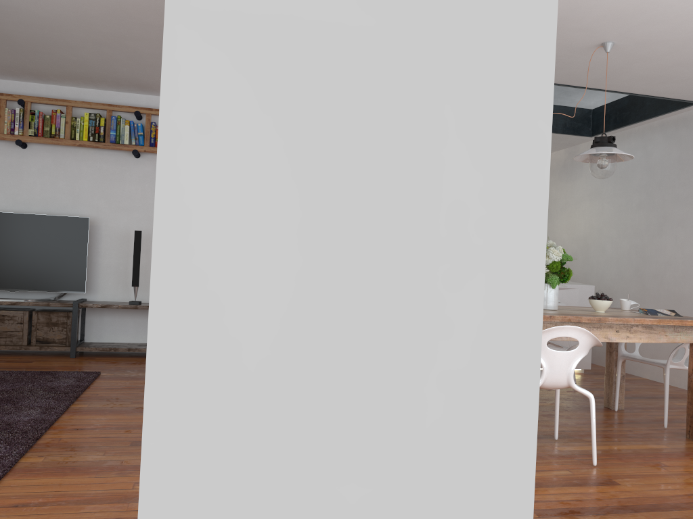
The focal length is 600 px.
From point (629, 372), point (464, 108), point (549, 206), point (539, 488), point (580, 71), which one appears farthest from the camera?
point (549, 206)

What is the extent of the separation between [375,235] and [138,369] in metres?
4.31

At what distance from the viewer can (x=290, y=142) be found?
1.14 metres

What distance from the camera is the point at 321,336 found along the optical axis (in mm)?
1157

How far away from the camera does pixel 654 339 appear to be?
353 centimetres

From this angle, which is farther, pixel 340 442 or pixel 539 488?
pixel 539 488

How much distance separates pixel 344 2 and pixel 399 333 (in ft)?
2.15

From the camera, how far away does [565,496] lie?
2609 millimetres

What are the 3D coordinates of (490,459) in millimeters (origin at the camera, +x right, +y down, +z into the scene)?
(296, 413, 1236)

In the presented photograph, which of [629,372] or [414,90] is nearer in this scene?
[414,90]

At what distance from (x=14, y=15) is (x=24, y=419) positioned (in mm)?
2639

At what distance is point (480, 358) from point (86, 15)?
3.80m

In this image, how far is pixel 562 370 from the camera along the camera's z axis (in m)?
3.05

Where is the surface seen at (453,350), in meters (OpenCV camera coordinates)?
(0.22, 0.18, 1.22)

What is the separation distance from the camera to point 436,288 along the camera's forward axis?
1209mm

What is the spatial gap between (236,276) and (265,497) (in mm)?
422

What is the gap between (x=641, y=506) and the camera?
254 centimetres

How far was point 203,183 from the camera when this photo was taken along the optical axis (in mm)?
1107

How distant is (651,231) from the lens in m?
5.83

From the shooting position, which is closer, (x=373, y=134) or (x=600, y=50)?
(x=373, y=134)

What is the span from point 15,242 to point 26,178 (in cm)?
64

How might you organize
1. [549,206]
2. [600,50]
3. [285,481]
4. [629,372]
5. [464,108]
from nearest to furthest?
[285,481] < [464,108] < [600,50] < [629,372] < [549,206]

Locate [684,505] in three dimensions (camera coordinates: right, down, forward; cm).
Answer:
(145, 106, 258)
